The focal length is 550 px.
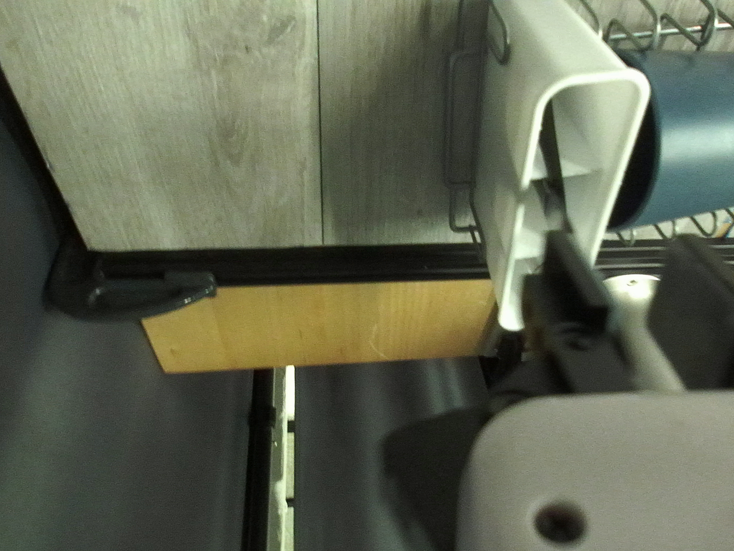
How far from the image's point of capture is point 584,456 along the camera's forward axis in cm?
7.1

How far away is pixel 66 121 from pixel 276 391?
0.462 m

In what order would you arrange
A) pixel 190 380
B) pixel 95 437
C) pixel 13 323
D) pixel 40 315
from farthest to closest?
pixel 190 380, pixel 95 437, pixel 40 315, pixel 13 323

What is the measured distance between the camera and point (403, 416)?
706 mm

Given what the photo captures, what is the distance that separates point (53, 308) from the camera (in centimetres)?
37.5

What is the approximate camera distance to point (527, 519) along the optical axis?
0.066 metres

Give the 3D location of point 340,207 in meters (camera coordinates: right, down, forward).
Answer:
(-0.017, -0.045, 0.366)

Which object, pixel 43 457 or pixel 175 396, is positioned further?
pixel 175 396

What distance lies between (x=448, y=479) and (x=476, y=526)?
0.025 meters

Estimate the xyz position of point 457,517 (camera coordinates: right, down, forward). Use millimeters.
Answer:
(14, 36, 82)

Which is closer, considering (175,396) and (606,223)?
(606,223)

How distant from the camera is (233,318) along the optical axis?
450mm

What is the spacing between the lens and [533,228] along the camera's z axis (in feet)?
0.856

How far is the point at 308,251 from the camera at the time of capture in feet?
1.297

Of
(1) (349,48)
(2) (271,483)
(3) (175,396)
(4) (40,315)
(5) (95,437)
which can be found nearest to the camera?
(1) (349,48)

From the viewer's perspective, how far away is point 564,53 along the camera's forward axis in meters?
0.205

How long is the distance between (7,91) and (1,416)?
0.578 ft

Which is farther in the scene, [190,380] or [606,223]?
[190,380]

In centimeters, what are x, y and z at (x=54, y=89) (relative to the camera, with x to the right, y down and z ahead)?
(-16.1, -9.6, 29.5)

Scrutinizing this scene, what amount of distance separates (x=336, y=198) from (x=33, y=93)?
0.562ft

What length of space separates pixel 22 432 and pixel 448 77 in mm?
316

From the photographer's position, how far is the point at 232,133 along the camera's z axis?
1.048 ft

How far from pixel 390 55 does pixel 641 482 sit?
26.4 centimetres
